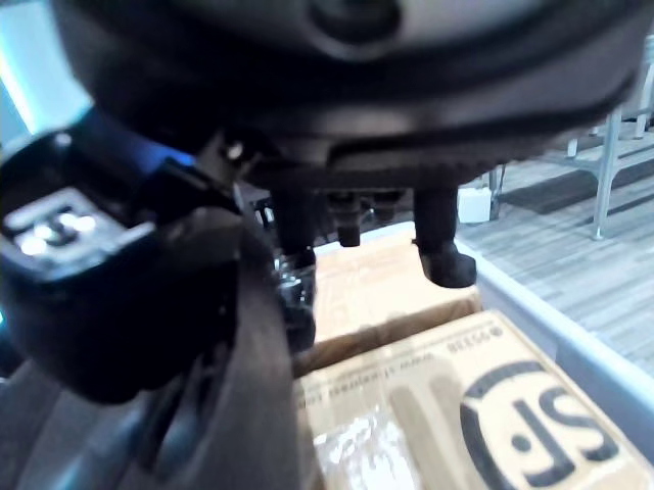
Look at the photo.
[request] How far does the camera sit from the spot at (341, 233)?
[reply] Around 13.7cm.
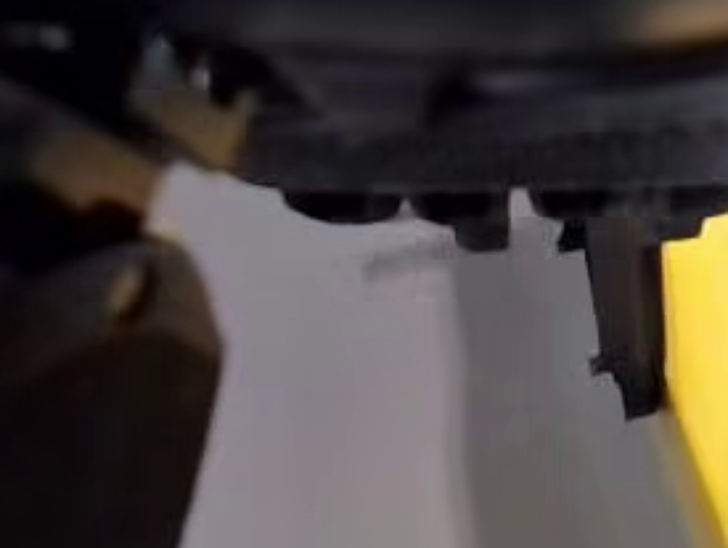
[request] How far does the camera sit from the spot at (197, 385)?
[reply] Around 8.3cm.
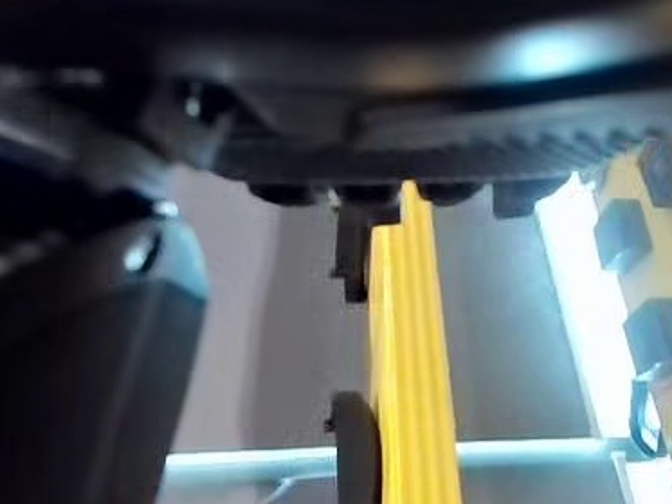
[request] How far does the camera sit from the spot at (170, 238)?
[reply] Around 7.3cm.
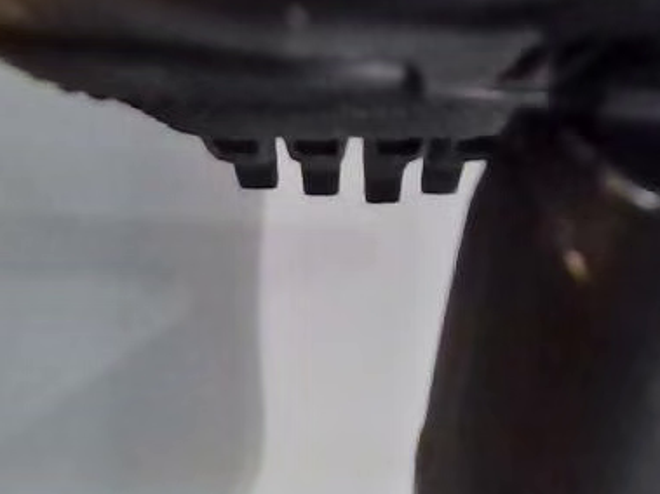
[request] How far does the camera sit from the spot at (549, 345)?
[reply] Around 4.9cm.
